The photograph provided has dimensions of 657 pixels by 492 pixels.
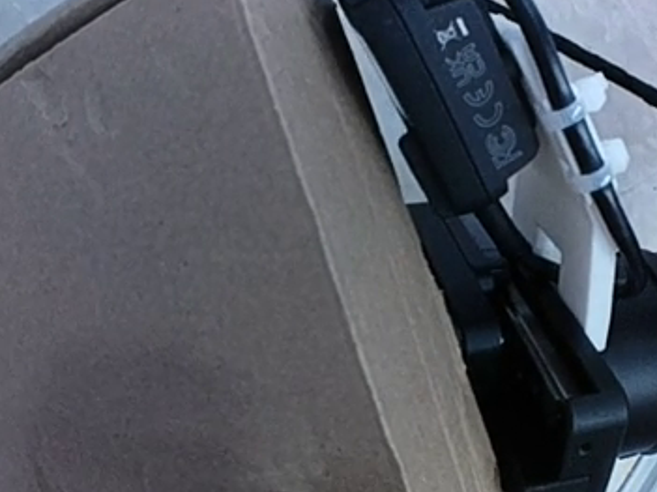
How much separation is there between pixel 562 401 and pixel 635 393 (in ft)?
0.14

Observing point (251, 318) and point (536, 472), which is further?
point (536, 472)

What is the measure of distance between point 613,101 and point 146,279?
313 mm

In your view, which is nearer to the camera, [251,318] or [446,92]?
[251,318]

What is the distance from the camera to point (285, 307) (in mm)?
92

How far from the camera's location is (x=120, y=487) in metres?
0.10

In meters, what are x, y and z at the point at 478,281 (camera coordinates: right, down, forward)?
(0.034, 0.008, 0.150)

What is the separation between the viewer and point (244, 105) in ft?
0.31

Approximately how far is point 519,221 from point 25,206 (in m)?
0.11

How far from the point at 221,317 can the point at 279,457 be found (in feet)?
0.07

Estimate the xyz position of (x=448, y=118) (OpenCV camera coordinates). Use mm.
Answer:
(22, -23, 120)

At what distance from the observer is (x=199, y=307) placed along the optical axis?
0.316 feet

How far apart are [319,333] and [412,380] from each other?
0.068 ft

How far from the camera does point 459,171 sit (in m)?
0.12

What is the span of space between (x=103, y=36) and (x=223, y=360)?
56 mm

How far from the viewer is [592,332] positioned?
0.14 m

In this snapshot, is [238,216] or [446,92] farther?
[446,92]

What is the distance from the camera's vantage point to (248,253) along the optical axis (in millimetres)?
94

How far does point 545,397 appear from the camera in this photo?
0.403ft

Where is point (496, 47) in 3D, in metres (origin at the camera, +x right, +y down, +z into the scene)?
(0.032, -0.037, 0.118)

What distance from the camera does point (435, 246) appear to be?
154 mm
